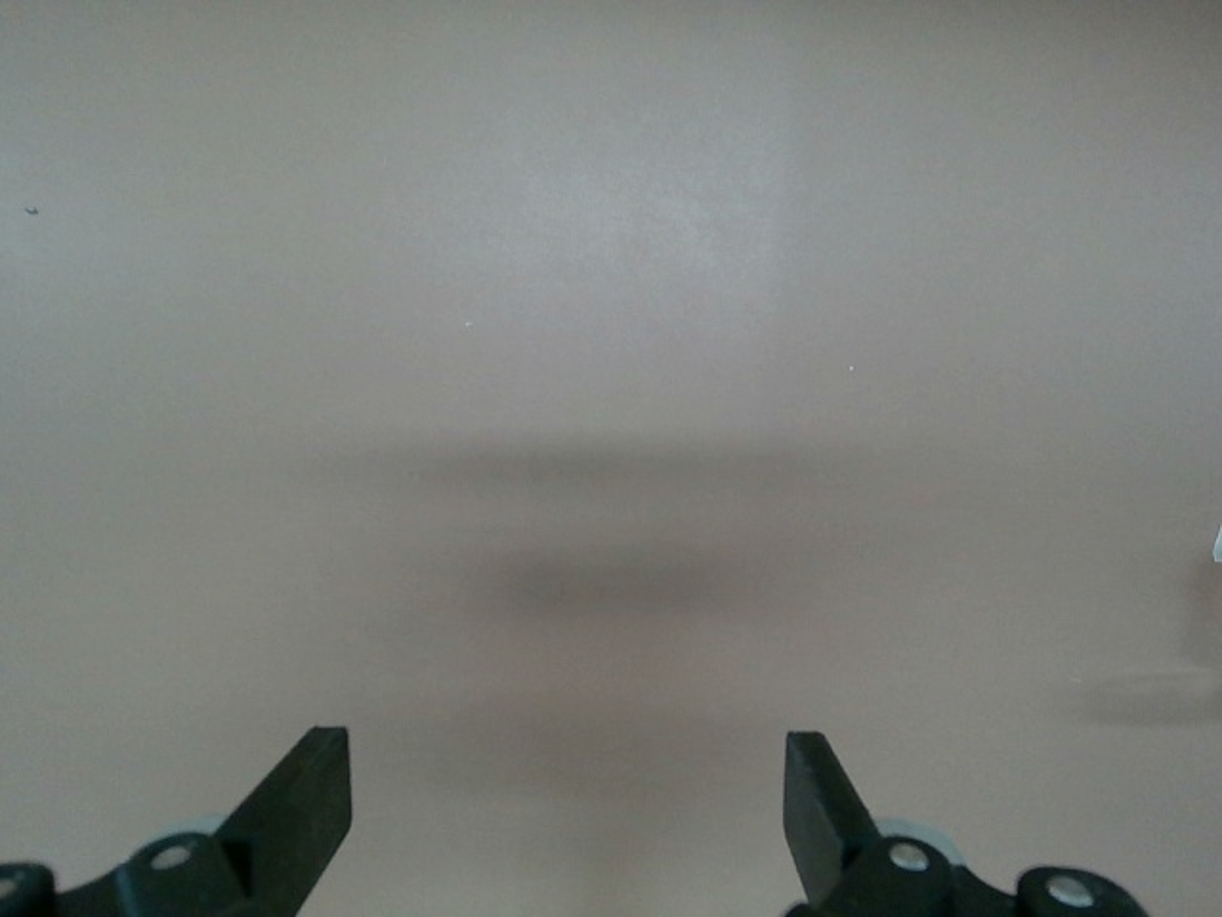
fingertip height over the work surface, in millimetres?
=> 384
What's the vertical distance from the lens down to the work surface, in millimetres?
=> 533
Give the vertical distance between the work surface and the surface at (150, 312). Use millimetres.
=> 0
